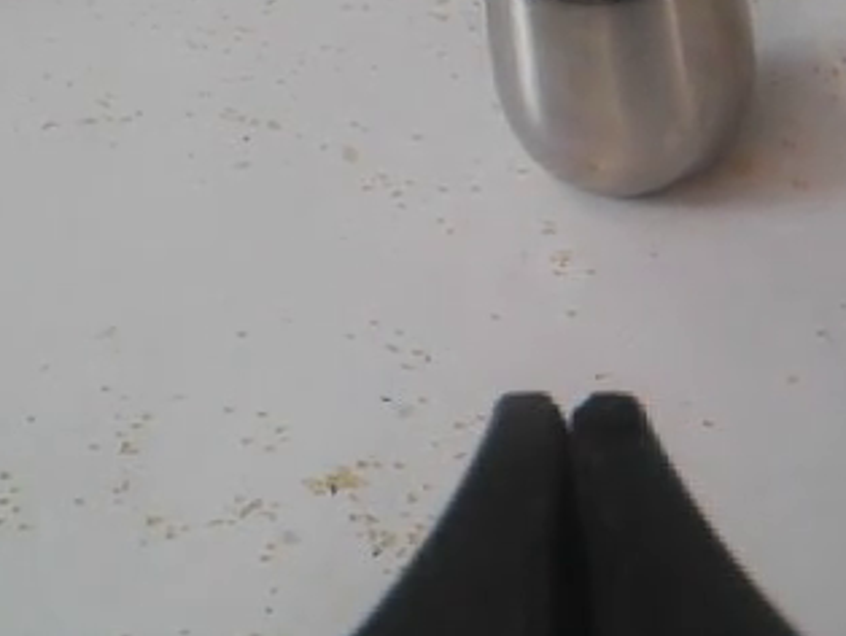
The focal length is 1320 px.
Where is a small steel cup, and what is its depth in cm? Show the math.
Position in the image: (650, 95)
Edge pixels: (490, 49), (746, 13)
Size in pixels = sqrt((746 - 490)**2 + (49 - 13)**2) = 259 px
True size ~ 6.9 cm
Depth = focal length * true size / size in pixels = 1320 * 6.9 / 259 = 35.2 cm
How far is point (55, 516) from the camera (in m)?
0.314
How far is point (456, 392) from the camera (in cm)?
32.6
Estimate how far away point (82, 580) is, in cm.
29.8
